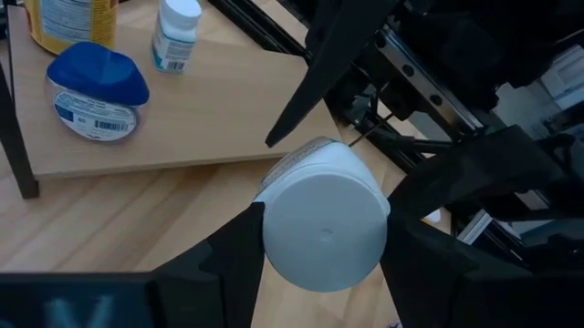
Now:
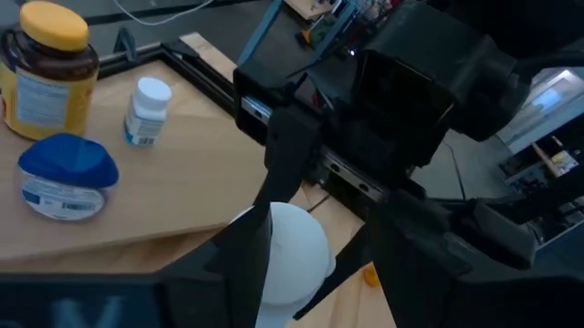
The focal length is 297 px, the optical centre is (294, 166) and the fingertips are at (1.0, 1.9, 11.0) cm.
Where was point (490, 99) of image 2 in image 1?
out of view
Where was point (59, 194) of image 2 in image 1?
[91, 110]
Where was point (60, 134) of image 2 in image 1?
[85, 42]
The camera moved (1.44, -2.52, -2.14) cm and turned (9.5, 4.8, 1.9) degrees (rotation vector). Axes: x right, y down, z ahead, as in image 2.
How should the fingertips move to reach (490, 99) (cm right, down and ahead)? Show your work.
Match in image 1: out of view, so can't triangulate
Depth by eye ~ 11.8 cm
Right of the camera = (x - centre x) * depth / focal length = (490 - 294) * 11.8 / 297 = 7.8 cm
Down from the camera = (y - centre y) * depth / focal length = (99 - 166) * 11.8 / 297 = -2.7 cm
Offset = (right, down, depth) - fingertips = (7.8, -2.7, 11.8) - (1.0, 1.9, 11.0) = (6.8, -4.6, 0.8) cm
Between the fingers? no
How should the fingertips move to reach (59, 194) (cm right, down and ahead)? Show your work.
Match in image 1: (91, 110)
Lens distortion: small
Without the rotation = (91, 110) rotated by (-9.5, -4.8, -1.9) degrees = (55, 165)
Disparity in y = 165 - 194 = -29 px
Pixels from centre = 165 - 166 = -1 px
Depth = (focal length * move down - pixels from centre * move ahead) / disparity = (297 * (-2.52) - (-1) * (-2.14)) / (-29) = (-748.44 - 2.14) / (-29) = -750.58 / (-29) = 25.9 cm
Right of the camera ~ -20.8 cm
Down from the camera ~ 2.5 cm
Offset = (right, down, depth) - fingertips = (-20.8, 2.5, 25.9) - (1.0, 1.9, 11.0) = (-21.8, 0.6, 14.9) cm
Between the fingers? no
